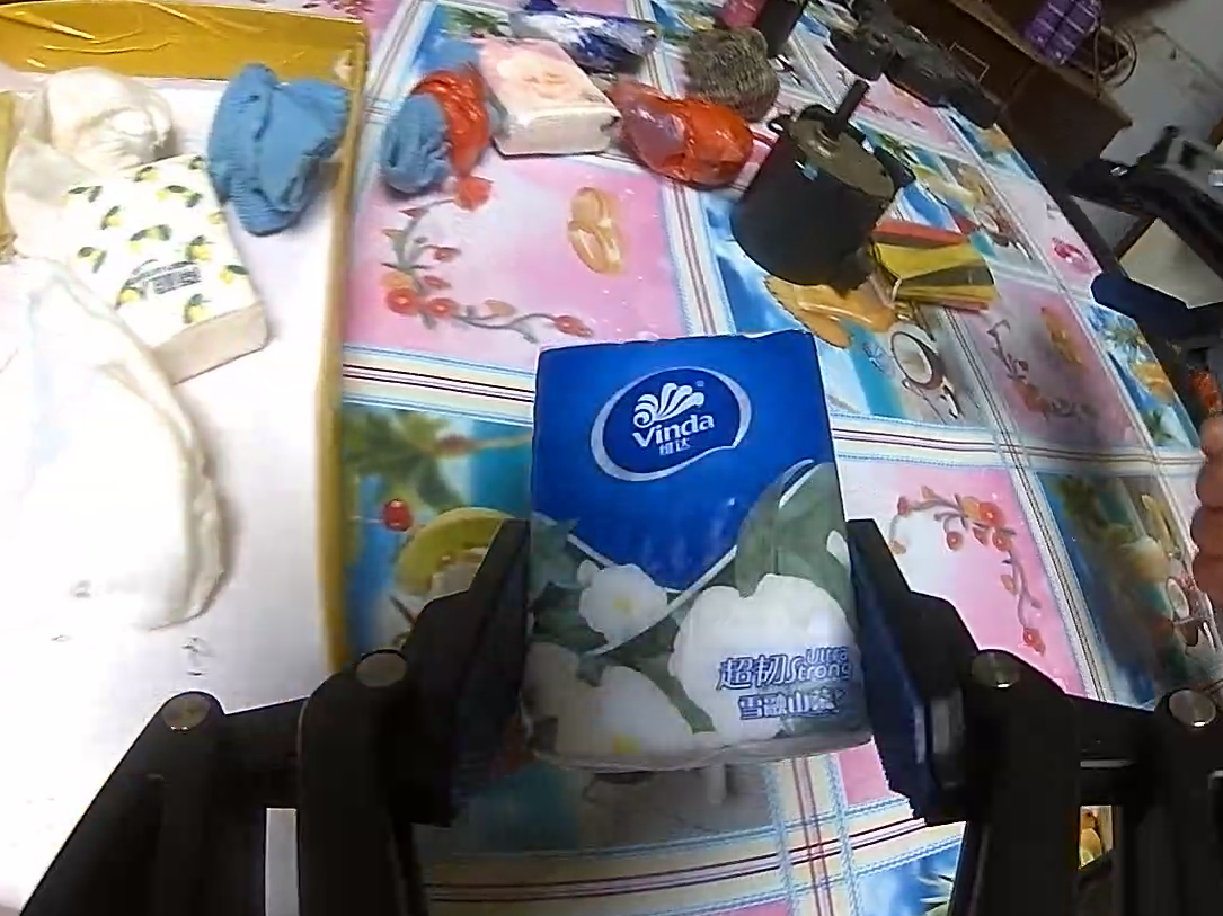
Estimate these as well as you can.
(1) Which of the lemon-print tissue pack at pixel <170, 259> or the blue Vinda tissue pack at pixel <689, 518> would a ball rolled straight from the camera at constant speed take longer to hit, if aimed at each in turn?
Solution: the lemon-print tissue pack
(2) Which side of the image is free of the lemon-print tissue pack at pixel <170, 259>, right or left?
Solution: right
(3) If the blue Vinda tissue pack at pixel <689, 518> and the lemon-print tissue pack at pixel <170, 259> were packed in a box in reverse order from how the photo shows them, which side would the blue Vinda tissue pack at pixel <689, 518> be on, right or left?
Solution: left
